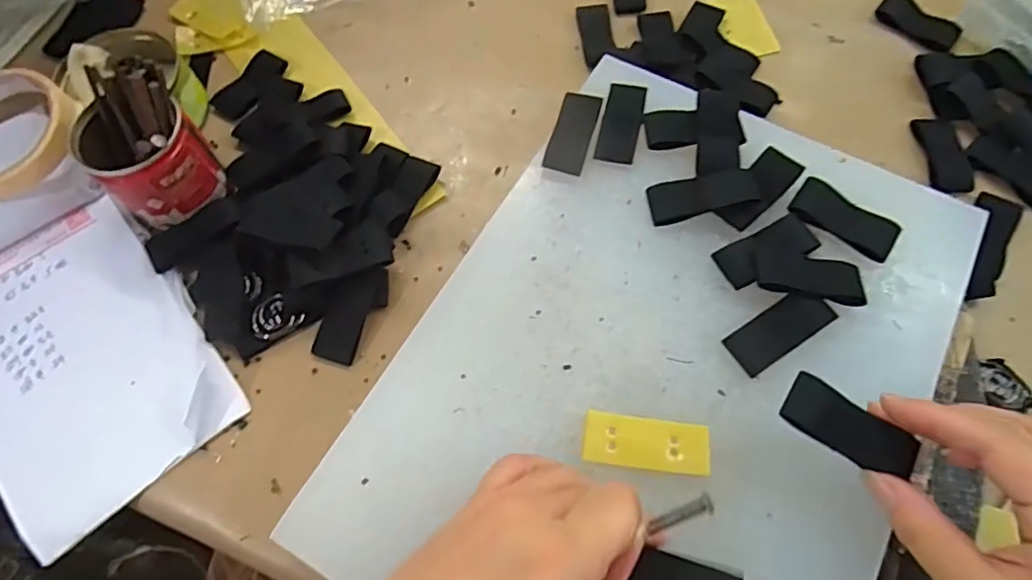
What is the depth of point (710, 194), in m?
0.336
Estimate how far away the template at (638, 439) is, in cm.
28.9
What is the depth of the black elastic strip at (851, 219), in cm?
33.8
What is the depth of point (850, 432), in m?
0.261
